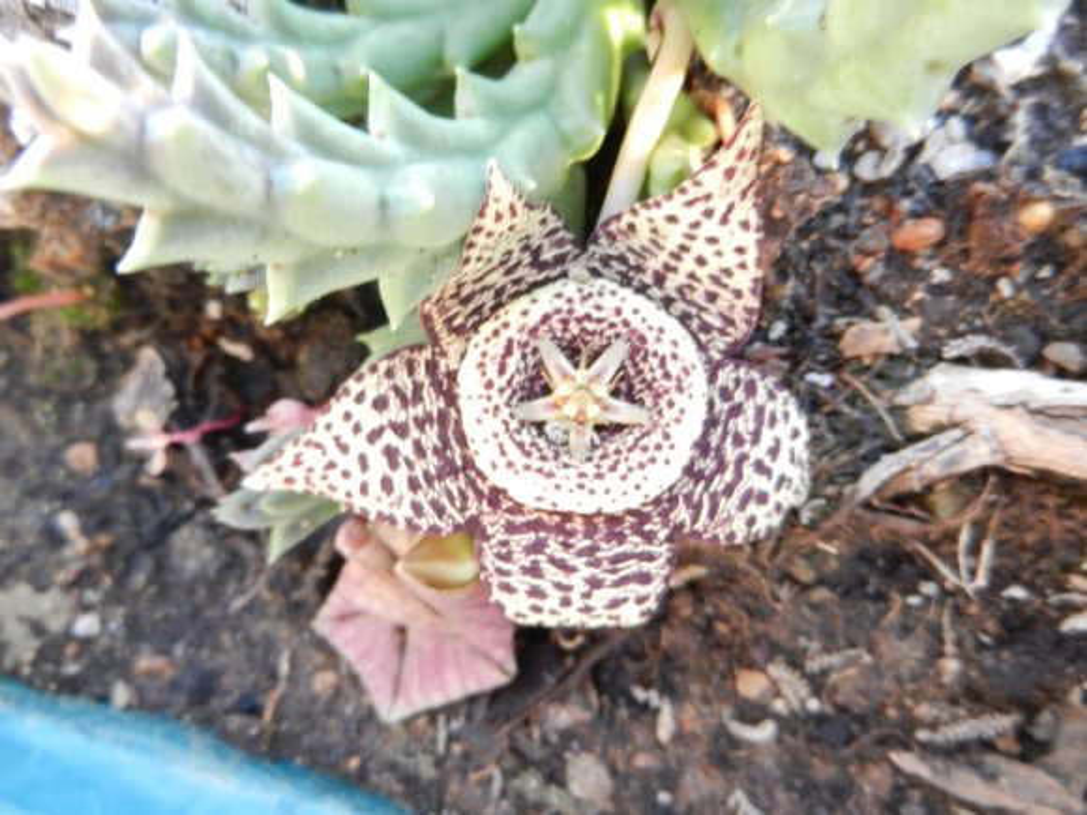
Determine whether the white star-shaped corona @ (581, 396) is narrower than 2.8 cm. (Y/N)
Y
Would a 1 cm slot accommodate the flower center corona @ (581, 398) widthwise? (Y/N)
N
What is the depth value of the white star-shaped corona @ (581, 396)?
17.9 cm
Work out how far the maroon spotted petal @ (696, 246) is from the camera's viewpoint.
16.8 cm
